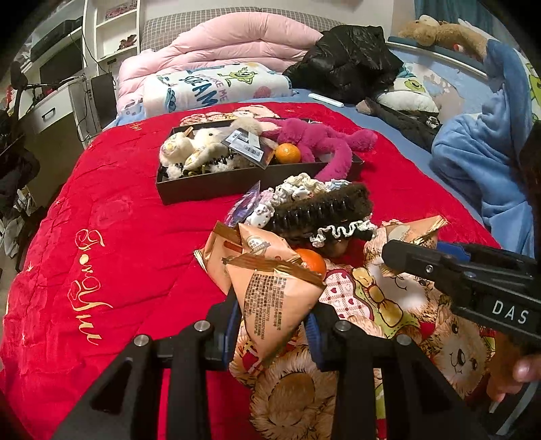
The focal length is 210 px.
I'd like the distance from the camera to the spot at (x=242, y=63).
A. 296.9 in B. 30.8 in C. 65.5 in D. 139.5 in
B
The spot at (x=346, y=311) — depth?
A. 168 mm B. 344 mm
A
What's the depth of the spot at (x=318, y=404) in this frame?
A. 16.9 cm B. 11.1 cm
B
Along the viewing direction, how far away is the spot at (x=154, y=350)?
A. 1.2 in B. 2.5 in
B
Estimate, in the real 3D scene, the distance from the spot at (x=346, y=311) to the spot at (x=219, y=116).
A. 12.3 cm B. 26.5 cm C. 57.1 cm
C
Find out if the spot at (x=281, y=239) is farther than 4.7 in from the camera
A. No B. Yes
B
